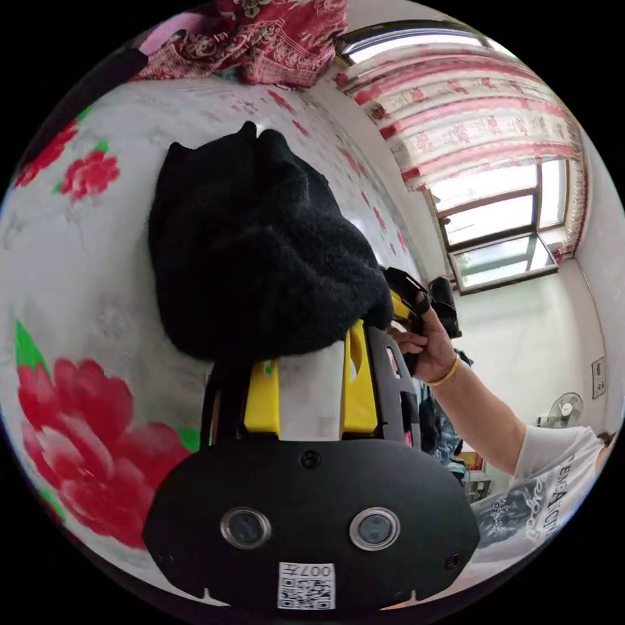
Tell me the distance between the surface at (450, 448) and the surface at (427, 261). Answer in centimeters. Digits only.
168.3

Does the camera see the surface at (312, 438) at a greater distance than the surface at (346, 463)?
yes

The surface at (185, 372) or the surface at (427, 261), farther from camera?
surface at (427, 261)

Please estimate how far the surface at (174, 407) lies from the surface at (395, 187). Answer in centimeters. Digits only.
155.7

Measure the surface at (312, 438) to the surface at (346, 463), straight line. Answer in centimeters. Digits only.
19.0

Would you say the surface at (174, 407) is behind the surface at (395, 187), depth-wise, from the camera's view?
no

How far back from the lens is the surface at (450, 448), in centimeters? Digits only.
63.0

